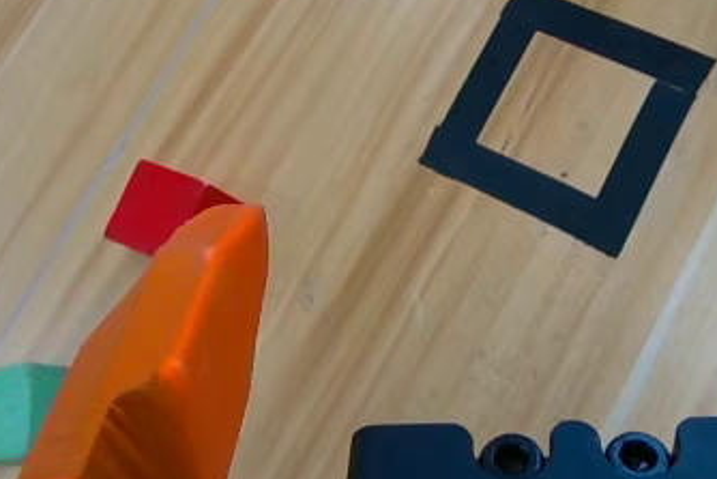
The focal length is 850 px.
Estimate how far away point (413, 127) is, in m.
0.41
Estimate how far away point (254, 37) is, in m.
0.44
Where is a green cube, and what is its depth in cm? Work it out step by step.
Location: (3, 409)
Edges: (9, 366), (9, 462)
Span in the image = 462 - 366 = 96 px
True span ≈ 4.1 cm
Depth = focal length × true span / span in the image = 850 × 4.1 / 96 = 36.3 cm
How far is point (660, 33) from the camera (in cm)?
38.9
